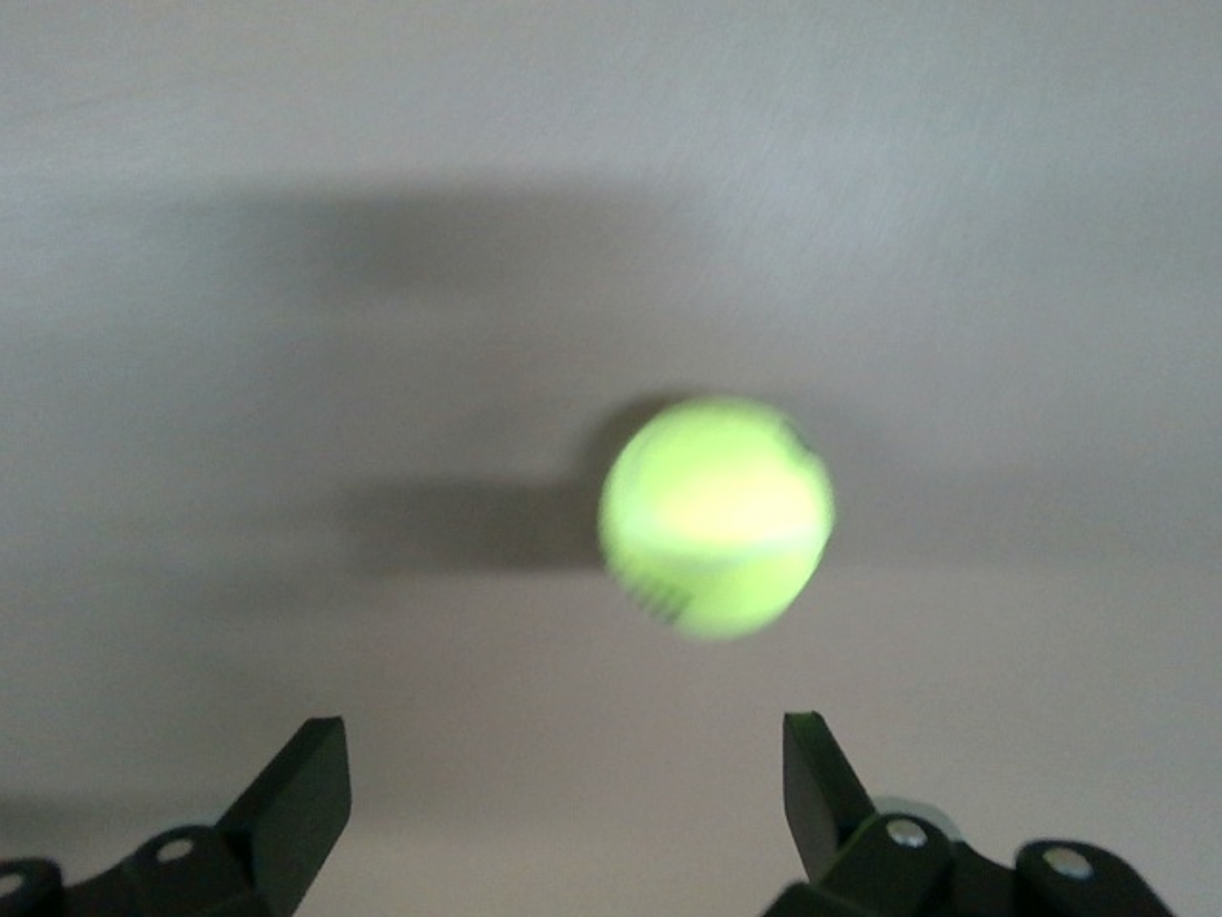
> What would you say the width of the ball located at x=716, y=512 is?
2.5 in
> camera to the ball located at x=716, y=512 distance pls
7.7 in
